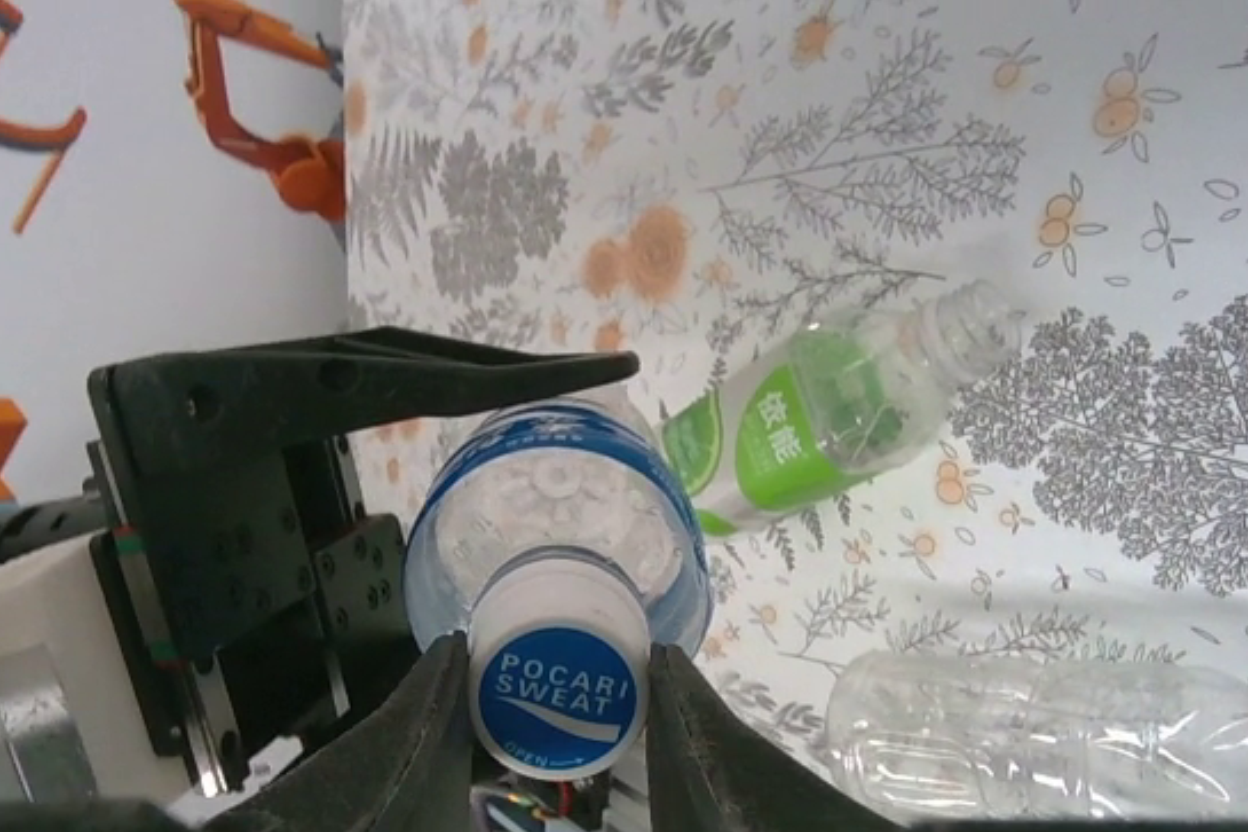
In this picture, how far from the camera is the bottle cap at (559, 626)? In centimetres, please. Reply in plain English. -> The depth is 13.3 cm.
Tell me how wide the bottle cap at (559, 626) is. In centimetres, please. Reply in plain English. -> It's about 2.6 cm across.
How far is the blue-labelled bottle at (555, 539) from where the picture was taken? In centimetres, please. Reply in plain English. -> It's about 16.5 cm away.
